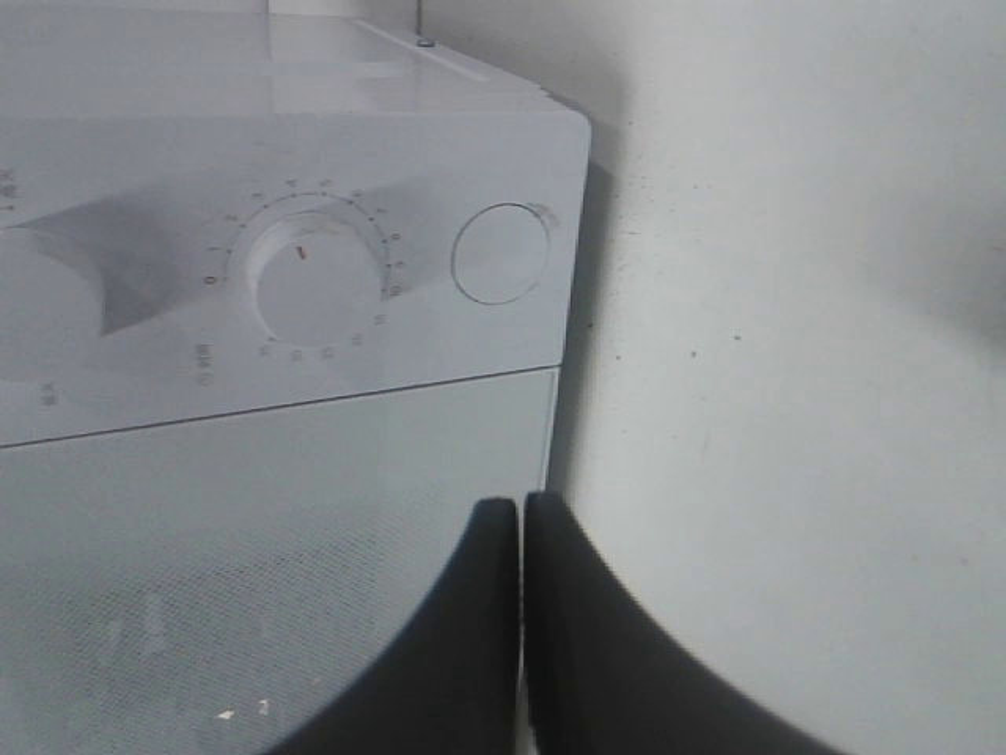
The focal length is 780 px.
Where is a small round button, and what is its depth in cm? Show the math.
Location: (500, 250)
Endpoints: (501, 205), (501, 304)
Span in pixels = 304 - 205 = 99 px
Real span ≈ 3.3 cm
Depth = focal length × real span / span in pixels = 780 × 3.3 / 99 = 26.0 cm
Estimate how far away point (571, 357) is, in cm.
30.3
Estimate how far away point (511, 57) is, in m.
0.344
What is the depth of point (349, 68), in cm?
27.6
